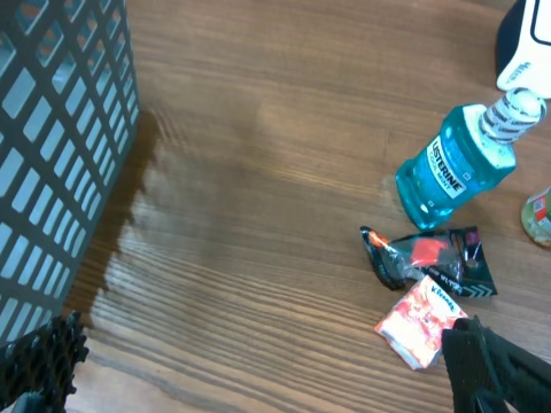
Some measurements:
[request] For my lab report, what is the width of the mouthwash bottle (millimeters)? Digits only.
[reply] 66
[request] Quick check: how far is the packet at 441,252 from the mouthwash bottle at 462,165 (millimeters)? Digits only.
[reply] 103
